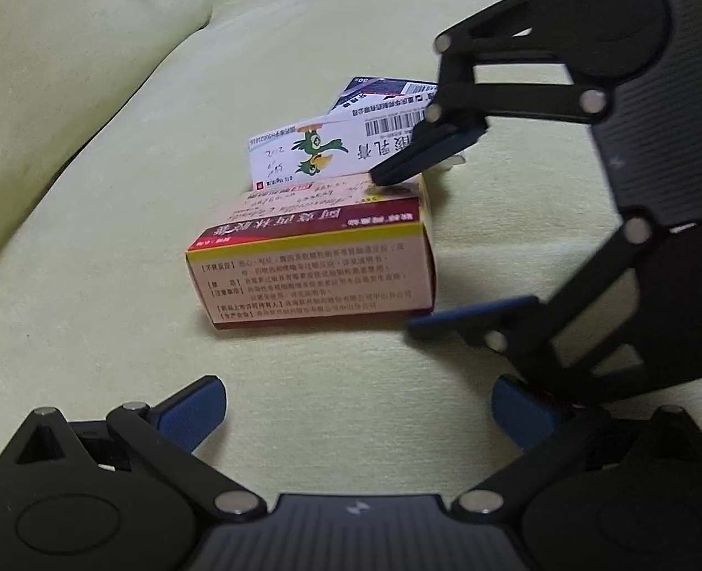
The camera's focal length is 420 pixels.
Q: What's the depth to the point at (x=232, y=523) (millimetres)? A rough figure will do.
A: Approximately 56 mm.
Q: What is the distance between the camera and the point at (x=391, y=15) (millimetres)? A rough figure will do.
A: Approximately 443 mm.
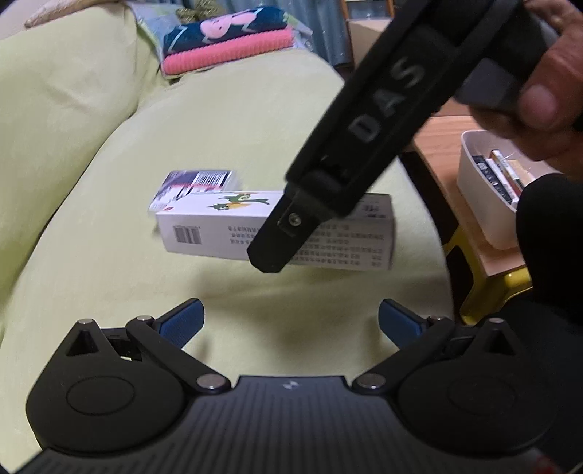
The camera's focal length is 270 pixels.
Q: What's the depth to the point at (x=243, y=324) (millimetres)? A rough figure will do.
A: Approximately 178 mm.
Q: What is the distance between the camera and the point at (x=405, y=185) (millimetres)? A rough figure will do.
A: Approximately 242 mm.
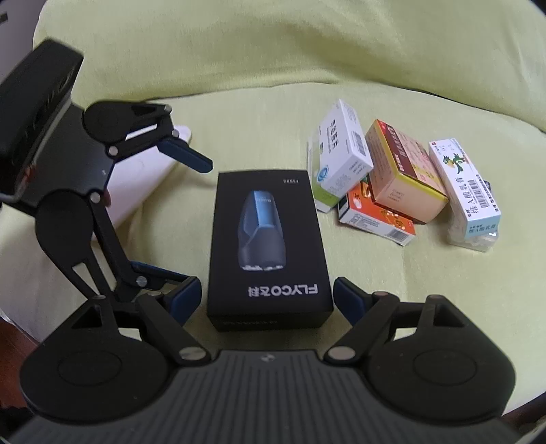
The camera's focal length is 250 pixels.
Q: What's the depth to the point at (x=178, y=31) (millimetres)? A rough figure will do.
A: Approximately 389 mm.
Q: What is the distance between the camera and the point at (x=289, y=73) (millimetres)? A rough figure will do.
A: Approximately 469 mm.
